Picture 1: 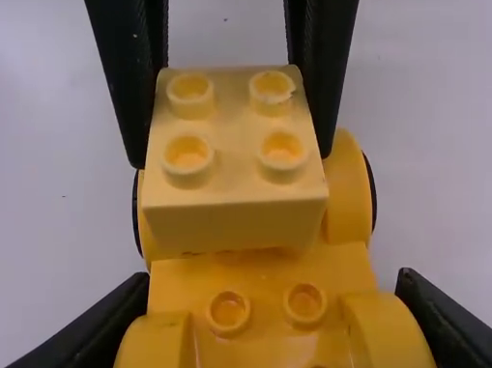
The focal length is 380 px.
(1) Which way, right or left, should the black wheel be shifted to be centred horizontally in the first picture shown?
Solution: left
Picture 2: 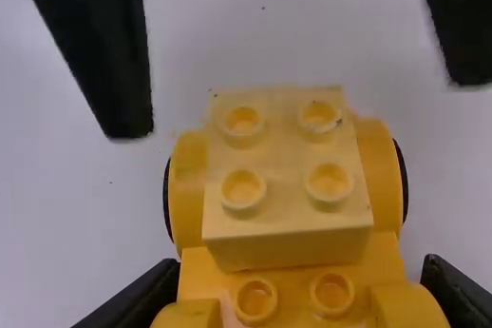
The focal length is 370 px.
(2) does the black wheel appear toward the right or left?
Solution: right
